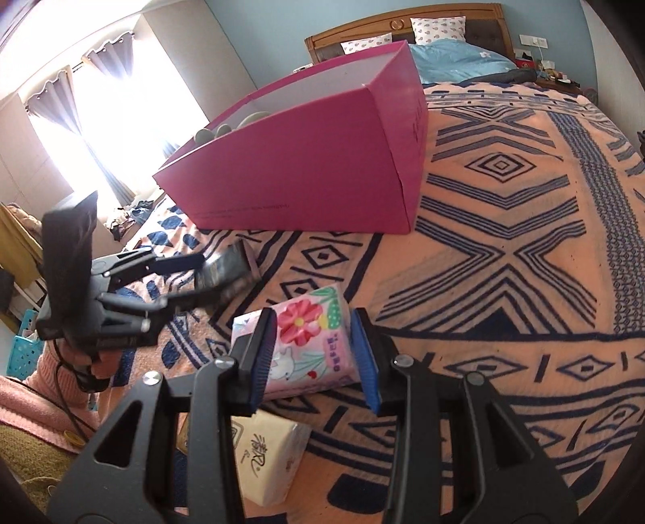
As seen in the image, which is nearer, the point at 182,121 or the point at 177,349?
the point at 177,349

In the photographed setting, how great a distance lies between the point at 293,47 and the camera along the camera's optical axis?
1864mm

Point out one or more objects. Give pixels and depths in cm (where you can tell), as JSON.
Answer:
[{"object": "yellow tissue pack", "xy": [265, 460], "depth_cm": 8.4}, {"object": "curtained window", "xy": [105, 113]}, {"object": "pink floral tissue pack", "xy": [310, 343], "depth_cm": 11.8}, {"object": "pink box", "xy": [322, 161], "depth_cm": 14.6}, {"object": "wooden headboard", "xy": [403, 24]}]

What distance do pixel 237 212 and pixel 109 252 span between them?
2.112 meters

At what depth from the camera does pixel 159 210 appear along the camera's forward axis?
516 millimetres

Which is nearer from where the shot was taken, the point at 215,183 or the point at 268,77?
the point at 215,183

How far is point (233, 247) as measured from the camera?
0.708 feet

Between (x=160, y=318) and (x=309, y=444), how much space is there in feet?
0.417

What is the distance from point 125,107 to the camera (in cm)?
158.1

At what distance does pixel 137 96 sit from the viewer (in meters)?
1.632

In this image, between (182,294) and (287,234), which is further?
(287,234)

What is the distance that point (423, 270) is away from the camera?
14.5 cm

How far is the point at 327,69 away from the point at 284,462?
1.361 feet

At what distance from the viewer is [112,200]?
174.8cm

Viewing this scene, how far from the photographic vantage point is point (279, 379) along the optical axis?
0.112 meters

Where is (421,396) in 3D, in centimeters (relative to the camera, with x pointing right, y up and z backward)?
(3.1, -4.1, -5.7)

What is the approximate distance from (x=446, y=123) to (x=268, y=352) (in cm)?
30.5

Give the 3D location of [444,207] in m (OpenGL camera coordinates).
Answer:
(0.100, 0.034, -0.167)
